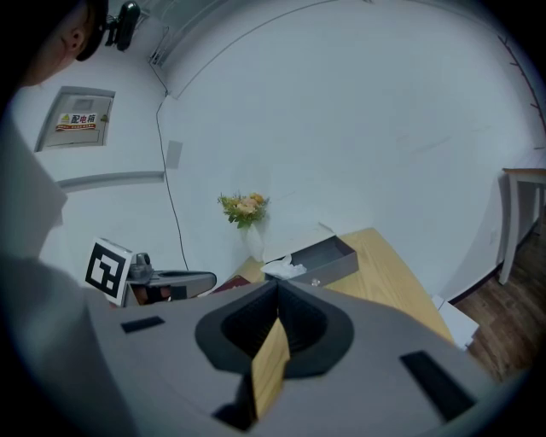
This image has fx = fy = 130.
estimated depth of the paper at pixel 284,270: 327mm
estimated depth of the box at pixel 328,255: 383mm
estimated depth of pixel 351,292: 227mm
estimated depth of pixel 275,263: 354mm
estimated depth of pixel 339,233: 481mm
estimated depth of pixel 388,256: 261mm
